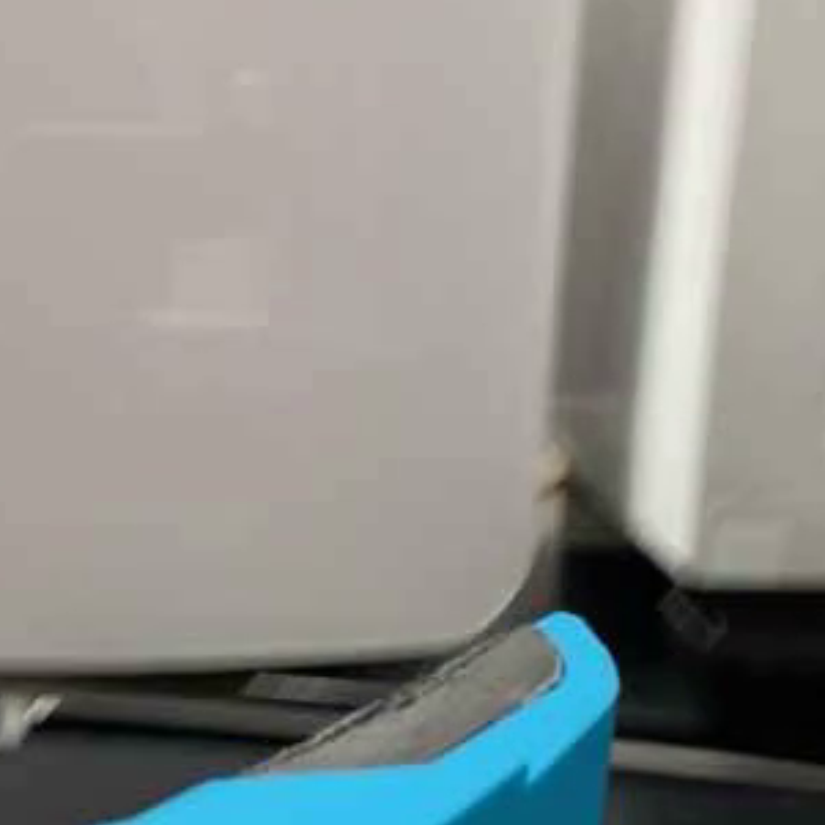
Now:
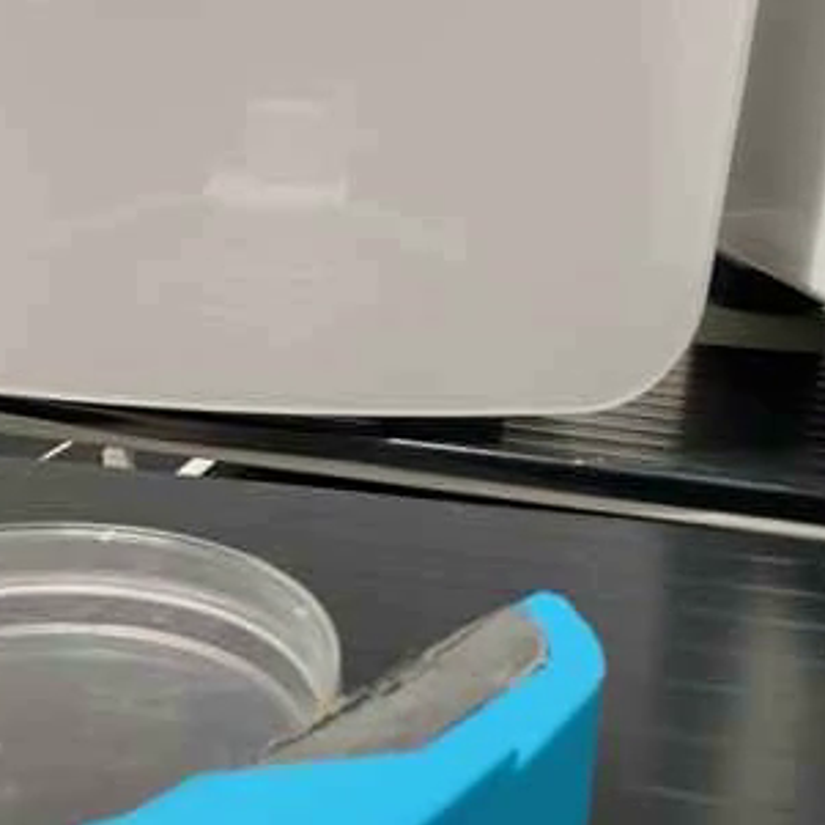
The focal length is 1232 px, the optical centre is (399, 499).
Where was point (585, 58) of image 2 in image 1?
[413, 338]
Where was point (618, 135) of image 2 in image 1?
[447, 401]
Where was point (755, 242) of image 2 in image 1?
[590, 469]
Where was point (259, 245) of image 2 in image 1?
[125, 505]
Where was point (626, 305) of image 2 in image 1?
[467, 546]
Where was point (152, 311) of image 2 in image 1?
[25, 567]
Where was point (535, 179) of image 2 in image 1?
[377, 440]
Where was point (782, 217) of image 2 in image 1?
[608, 453]
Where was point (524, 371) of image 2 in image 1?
[379, 608]
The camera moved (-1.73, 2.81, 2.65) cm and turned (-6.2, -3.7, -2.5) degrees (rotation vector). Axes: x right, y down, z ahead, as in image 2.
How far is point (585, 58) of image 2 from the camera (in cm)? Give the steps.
In image 1: (413, 338)
Lens distortion: small
With the camera's turn undone = (413, 338) rotated by (6.2, 3.7, 2.5) degrees = (504, 202)
Shift in y = 202 - 58 = 144 px
Pixels from centre = 202 - 499 = -297 px
Depth = (focal length × move down - pixels from centre × move ahead) / shift = (1232 × 2.81 - (-297) × 2.65) / 144 = (3461.92 - (-787.05)) / 144 = 4248.97 / 144 = 29.5 cm
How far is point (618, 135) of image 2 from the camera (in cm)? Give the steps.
In image 1: (447, 401)
Lens distortion: small
With the camera's turn undone = (447, 401) rotated by (6.2, 3.7, 2.5) degrees = (536, 268)
Shift in y = 268 - 135 = 133 px
Pixels from centre = 268 - 499 = -231 px
Depth = (focal length × move down - pixels from centre × move ahead) / shift = (1232 × 2.81 - (-231) × 2.65) / 133 = (3461.92 - (-612.15)) / 133 = 4074.07 / 133 = 30.6 cm
